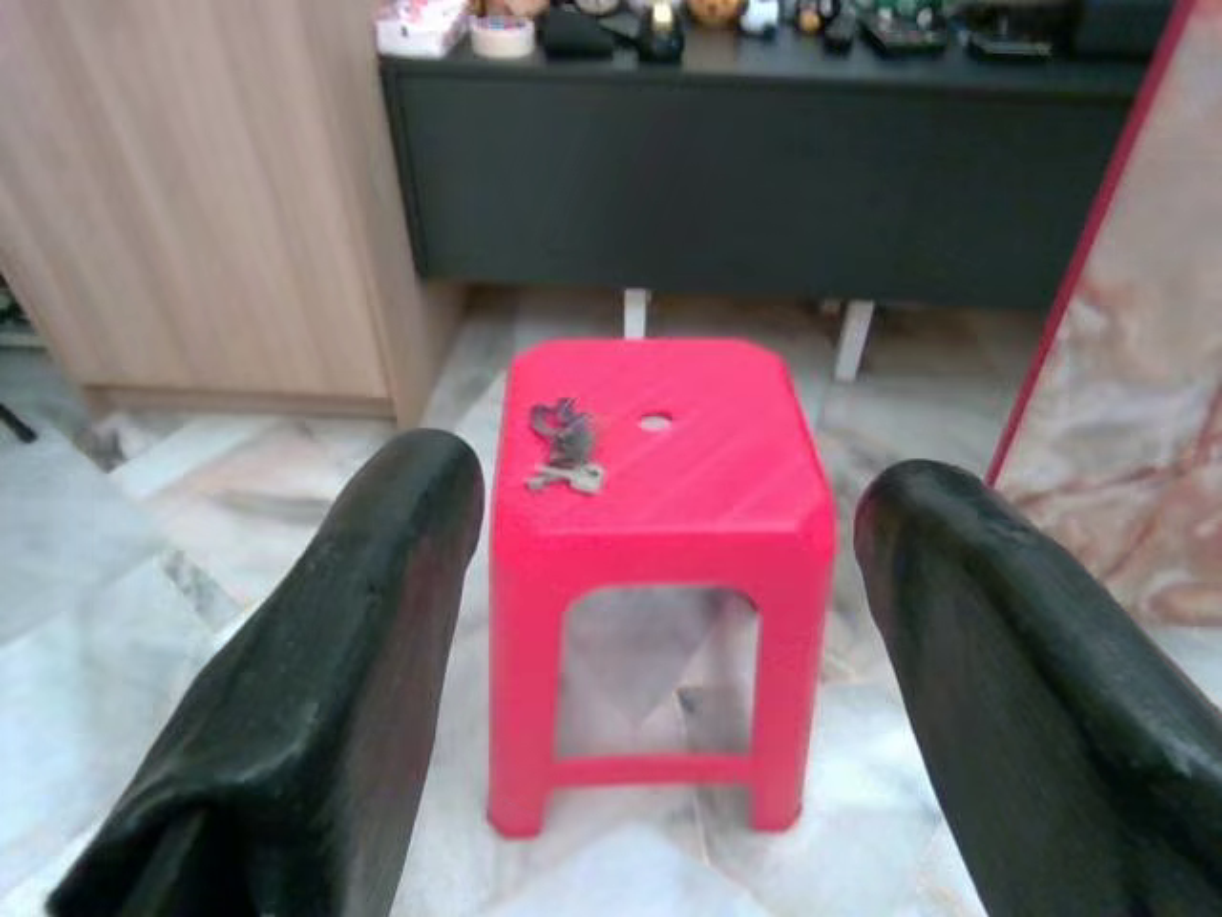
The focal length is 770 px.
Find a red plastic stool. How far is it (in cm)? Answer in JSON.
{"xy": [715, 497], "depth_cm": 58.2}
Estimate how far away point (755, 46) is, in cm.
112.3
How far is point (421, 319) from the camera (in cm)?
129.4
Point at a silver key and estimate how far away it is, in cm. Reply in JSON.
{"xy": [587, 476], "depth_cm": 58.6}
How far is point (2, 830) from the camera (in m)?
0.809
